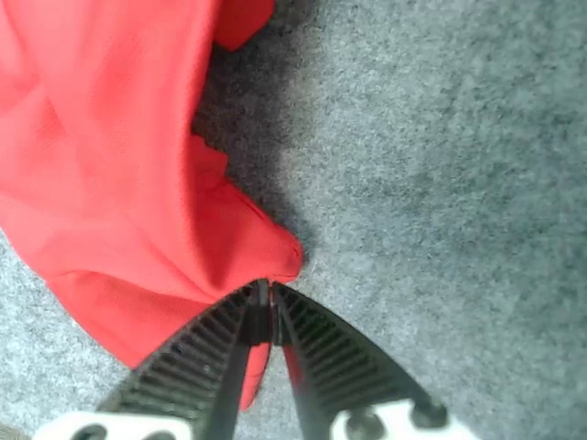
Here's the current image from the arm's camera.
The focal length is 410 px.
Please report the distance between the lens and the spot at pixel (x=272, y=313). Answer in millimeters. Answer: Roughly 118 mm from the viewpoint.
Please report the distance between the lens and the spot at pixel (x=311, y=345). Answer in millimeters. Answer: Roughly 101 mm from the viewpoint.
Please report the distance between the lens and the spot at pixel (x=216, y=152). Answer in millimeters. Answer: Roughly 178 mm from the viewpoint.
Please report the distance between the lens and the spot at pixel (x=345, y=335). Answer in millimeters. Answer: Roughly 102 mm from the viewpoint.
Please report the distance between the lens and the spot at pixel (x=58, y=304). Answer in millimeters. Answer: Roughly 217 mm from the viewpoint.
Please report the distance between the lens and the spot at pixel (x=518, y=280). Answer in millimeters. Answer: Roughly 174 mm from the viewpoint.
